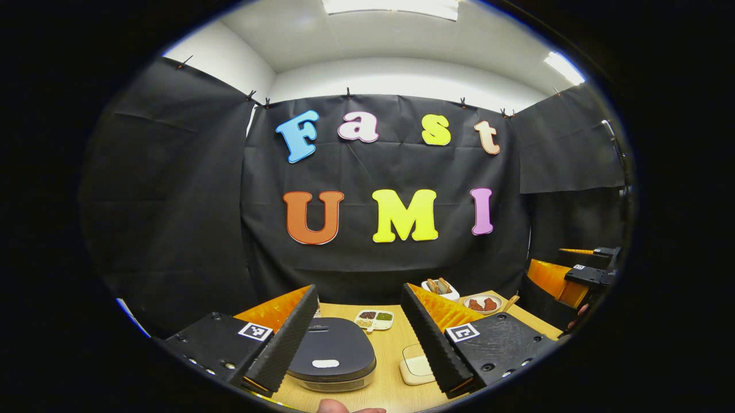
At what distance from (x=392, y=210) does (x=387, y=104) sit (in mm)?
741

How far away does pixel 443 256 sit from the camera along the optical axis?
2.824 ft

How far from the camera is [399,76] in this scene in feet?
3.490

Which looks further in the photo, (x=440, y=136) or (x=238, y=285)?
(x=440, y=136)

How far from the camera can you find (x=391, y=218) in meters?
0.908

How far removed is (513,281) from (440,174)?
0.829 metres

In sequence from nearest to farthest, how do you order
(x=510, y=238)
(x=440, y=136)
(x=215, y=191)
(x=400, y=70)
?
(x=215, y=191)
(x=510, y=238)
(x=440, y=136)
(x=400, y=70)

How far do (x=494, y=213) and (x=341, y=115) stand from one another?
1098 millimetres

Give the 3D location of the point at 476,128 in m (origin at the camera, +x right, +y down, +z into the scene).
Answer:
(0.722, -0.585, 0.934)

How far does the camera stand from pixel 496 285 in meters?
0.730

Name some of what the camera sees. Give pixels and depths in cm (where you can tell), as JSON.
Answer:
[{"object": "sectioned dish", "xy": [374, 318], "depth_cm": 60.0}, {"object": "dark rice cooker", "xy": [332, 358]}]

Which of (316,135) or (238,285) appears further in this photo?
(316,135)

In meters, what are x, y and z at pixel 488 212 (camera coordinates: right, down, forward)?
(0.680, 0.031, 0.854)

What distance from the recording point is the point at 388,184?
929 mm

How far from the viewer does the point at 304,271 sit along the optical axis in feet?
2.748

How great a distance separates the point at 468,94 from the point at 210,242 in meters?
2.010

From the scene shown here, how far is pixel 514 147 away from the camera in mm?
855

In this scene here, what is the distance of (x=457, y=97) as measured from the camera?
3.424ft
